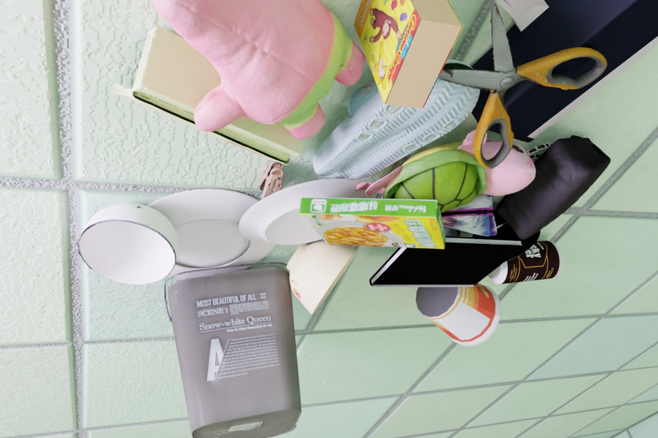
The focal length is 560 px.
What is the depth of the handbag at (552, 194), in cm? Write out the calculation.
Edges: (592, 142), (511, 228)
Real size ≈ 17.7 cm
Apparent size = √((592 - 511)² + (228 - 142)²) = 118 px
Depth = focal length · real size / apparent size = 560 · 17.7 / 118 = 84.0 cm
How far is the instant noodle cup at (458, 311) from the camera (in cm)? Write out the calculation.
Edges: (417, 307), (499, 307)
Real size ≈ 15.5 cm
Apparent size = 499 - 417 = 82 px
Depth = focal length · real size / apparent size = 560 · 15.5 / 82 = 105.9 cm
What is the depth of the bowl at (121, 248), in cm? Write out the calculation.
Edges: (77, 243), (177, 243)
Real size ≈ 12.5 cm
Apparent size = 177 - 77 = 100 px
Depth = focal length · real size / apparent size = 560 · 12.5 / 100 = 70.0 cm
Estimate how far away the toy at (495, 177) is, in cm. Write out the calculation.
Edges: (358, 190), (525, 150)
Real size ≈ 22.3 cm
Apparent size = √((525 - 358)² + (190 - 150)²) = 172 px
Depth = focal length · real size / apparent size = 560 · 22.3 / 172 = 72.6 cm
